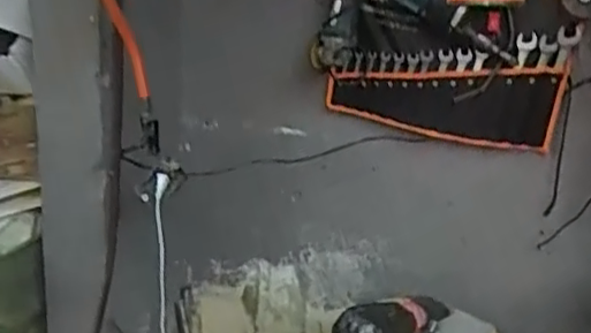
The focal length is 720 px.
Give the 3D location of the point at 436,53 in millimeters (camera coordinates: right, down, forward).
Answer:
(296, -237, 1499)

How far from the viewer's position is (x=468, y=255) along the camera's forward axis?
65.95 inches

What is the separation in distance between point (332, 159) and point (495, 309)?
0.524 meters

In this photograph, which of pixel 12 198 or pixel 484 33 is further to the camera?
pixel 12 198

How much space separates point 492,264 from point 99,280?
34.84 inches

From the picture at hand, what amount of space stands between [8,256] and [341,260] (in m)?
0.744

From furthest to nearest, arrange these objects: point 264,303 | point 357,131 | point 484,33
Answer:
point 264,303 → point 357,131 → point 484,33

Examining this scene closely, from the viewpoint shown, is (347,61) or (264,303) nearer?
(347,61)

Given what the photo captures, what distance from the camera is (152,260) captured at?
1.546 m

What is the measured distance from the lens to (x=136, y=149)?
1.321m

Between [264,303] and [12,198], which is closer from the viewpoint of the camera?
[12,198]

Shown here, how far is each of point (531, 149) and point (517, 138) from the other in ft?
0.121

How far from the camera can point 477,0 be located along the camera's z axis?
1405mm

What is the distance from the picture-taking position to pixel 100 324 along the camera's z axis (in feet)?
5.394

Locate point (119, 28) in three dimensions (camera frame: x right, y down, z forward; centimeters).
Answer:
(-39.2, -30.9, 162.7)

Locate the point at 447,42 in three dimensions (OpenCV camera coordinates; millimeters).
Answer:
(315, -258, 1477)

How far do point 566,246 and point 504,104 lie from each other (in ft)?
1.134

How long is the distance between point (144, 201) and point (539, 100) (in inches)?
32.65

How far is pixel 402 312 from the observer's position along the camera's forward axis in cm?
138.9

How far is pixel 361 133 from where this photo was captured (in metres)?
1.608

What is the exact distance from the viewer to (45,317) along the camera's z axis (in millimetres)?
1652

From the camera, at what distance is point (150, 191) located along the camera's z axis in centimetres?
135.8

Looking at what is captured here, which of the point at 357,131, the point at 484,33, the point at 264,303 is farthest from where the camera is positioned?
the point at 264,303
